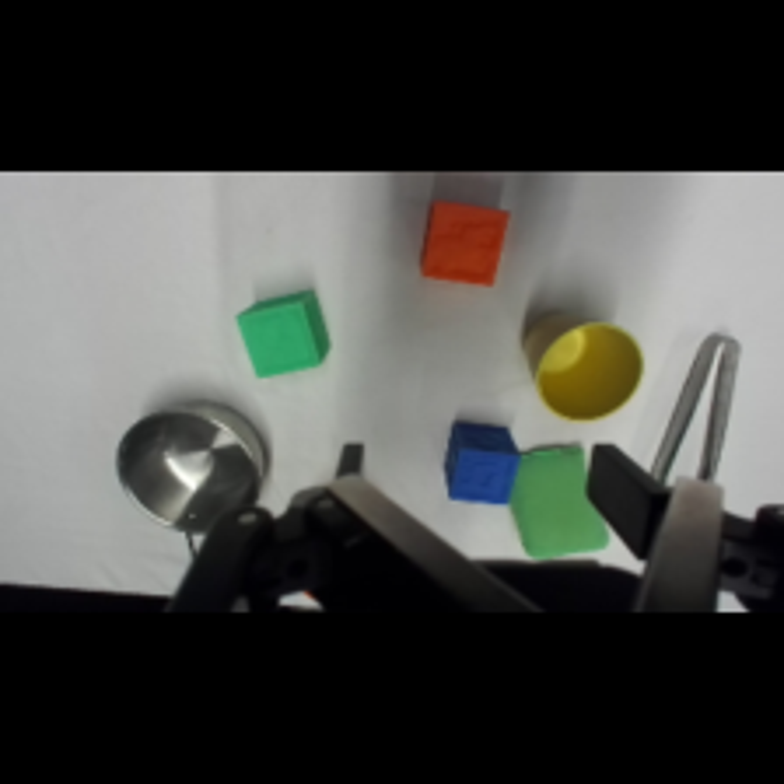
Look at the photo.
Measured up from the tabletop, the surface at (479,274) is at 49 mm.
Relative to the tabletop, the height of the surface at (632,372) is 70 mm.
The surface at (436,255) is 47 mm above the tabletop.
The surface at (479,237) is 50 mm above the tabletop.
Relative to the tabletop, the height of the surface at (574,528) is 59 mm.
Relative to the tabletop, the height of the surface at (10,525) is 0 mm.
